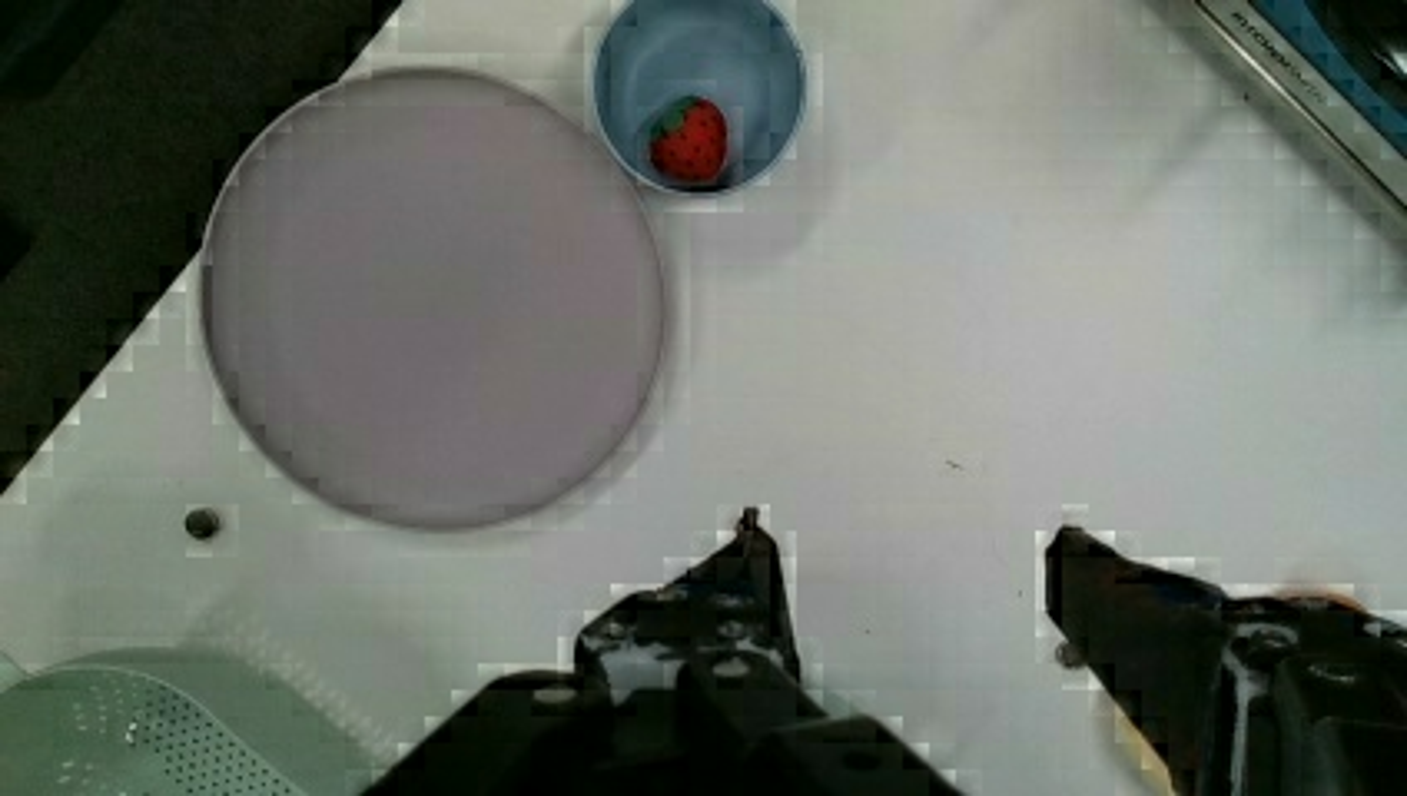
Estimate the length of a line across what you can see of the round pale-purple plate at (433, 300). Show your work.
True span ≈ 23.1 cm
Opposite edges: (204, 300), (665, 300)
Span in pixels = 665 - 204 = 461 px
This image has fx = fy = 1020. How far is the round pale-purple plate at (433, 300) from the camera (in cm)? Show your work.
Distance from the camera = focal length * true span / span in pixels = 1020 * 23.1 / 461 = 51.1 cm
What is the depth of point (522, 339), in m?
0.544
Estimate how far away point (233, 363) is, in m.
0.521
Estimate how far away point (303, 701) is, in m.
0.547
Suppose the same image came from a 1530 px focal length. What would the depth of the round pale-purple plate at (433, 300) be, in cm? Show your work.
Distance from the camera = focal length * true span / span in pixels = 1530 * 23.1 / 461 = 76.7 cm
